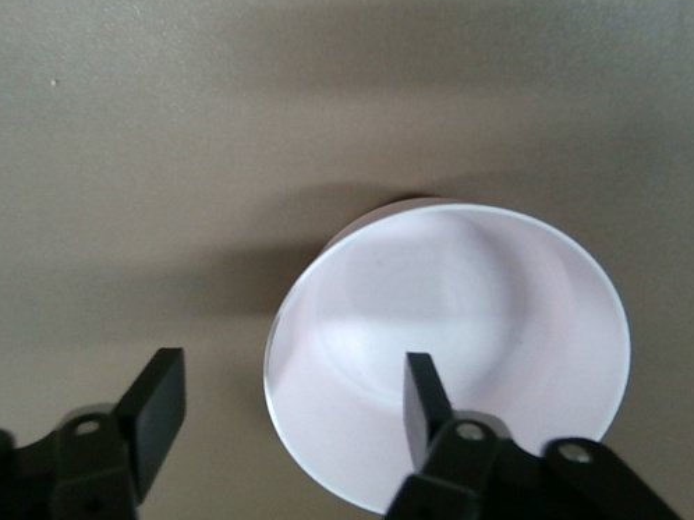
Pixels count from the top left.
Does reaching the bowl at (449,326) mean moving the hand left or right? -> That's right.
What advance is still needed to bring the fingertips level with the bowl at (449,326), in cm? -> The bowl at (449,326) is 4.7 cm ahead.
